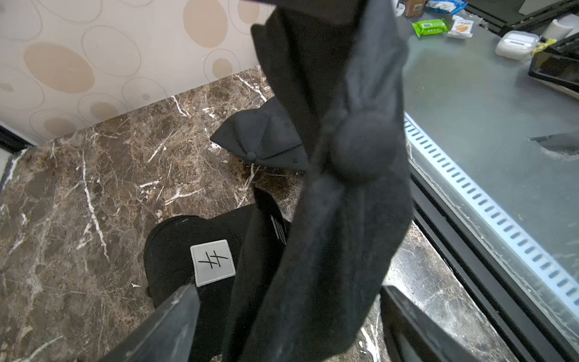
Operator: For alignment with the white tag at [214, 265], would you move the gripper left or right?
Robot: left
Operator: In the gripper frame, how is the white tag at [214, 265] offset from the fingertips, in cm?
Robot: left 9 cm / down 12 cm / forward 12 cm
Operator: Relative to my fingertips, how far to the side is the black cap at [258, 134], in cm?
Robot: left 5 cm
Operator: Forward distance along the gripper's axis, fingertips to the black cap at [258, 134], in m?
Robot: 0.26 m
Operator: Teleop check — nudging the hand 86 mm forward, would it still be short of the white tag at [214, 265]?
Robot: yes
